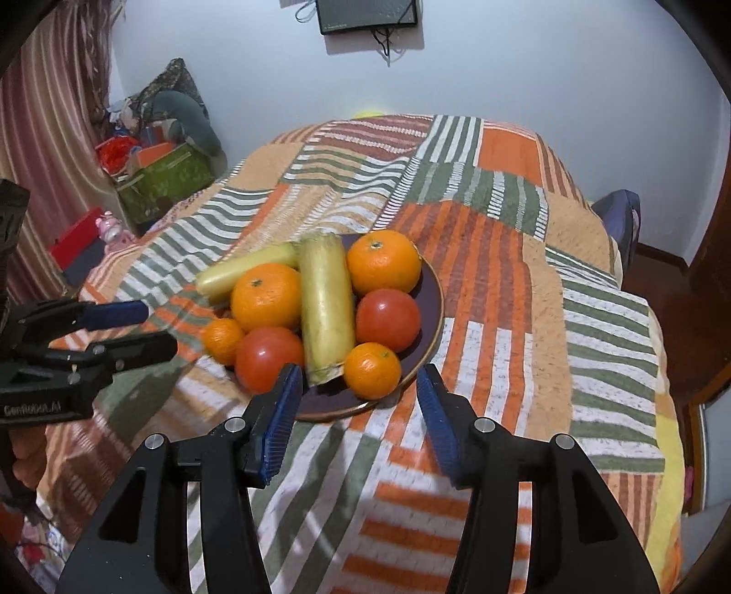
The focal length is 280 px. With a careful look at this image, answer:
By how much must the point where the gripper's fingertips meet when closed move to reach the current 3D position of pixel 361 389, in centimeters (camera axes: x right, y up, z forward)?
(0.1, -1.3, 2.8)

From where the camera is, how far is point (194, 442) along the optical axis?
0.226 ft

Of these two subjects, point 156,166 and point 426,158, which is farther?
point 156,166

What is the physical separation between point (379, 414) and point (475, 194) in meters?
0.29

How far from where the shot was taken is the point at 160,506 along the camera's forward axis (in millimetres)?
41

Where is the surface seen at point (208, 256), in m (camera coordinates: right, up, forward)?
(-0.204, 0.064, 0.345)

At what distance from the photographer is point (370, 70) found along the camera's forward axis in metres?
0.88

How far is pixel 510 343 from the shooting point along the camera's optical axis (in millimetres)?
189

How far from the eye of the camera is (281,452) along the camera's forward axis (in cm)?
7.9

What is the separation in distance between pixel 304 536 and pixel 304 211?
35.8cm

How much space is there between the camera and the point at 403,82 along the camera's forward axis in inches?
35.29

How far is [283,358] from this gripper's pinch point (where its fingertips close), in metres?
0.06

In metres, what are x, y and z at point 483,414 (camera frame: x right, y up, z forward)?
(0.081, -0.073, 0.160)

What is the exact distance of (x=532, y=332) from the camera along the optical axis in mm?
193

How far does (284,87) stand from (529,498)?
1495 mm

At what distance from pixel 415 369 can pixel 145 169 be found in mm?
1484

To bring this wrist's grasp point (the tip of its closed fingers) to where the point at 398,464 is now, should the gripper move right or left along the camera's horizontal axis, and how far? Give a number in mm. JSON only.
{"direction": "right", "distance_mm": 23}

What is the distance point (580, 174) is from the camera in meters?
0.91

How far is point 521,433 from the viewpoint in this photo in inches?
5.73

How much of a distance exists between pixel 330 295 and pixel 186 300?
0.20 metres

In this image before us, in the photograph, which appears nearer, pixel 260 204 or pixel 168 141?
pixel 260 204

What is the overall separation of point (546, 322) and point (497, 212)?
174 millimetres

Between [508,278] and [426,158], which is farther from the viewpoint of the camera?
[426,158]

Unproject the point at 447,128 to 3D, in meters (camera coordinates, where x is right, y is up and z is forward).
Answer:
(0.174, 0.340, 0.455)

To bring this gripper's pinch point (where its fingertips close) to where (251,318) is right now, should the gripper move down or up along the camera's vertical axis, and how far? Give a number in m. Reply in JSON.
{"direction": "up", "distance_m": 0.025}

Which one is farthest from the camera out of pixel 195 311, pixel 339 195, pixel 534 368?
pixel 339 195

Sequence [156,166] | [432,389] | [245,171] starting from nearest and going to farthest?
[432,389], [245,171], [156,166]
